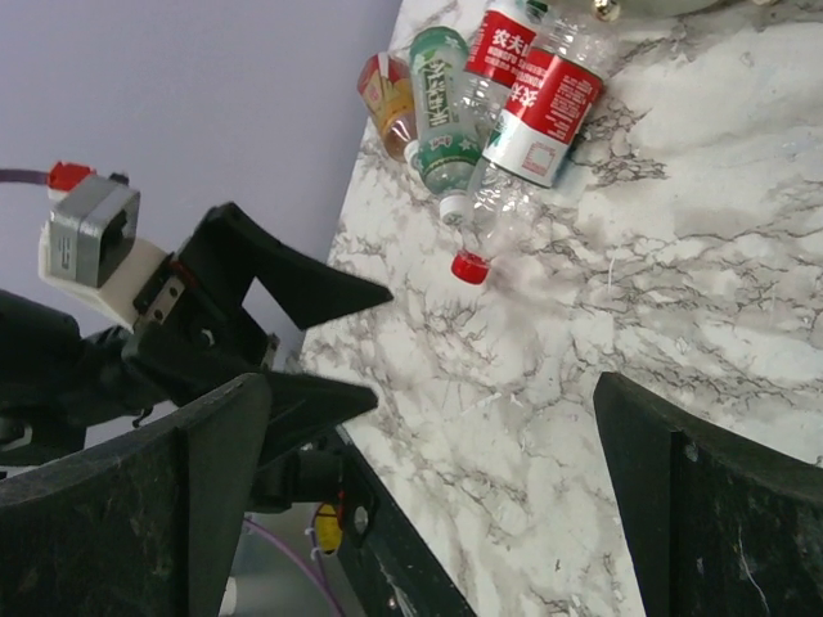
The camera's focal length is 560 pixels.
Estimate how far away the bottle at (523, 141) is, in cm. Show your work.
Actual size ≈ 5.8 cm
Endpoints: (495, 127), (562, 160)
Size in pixels = √((562 − 495)² + (160 − 127)²) = 75 px
Depth = focal length × actual size / size in pixels = 560 × 5.8 / 75 = 43.3 cm
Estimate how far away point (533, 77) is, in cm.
41.8
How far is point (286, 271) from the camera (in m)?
0.361
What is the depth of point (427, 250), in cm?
62.1
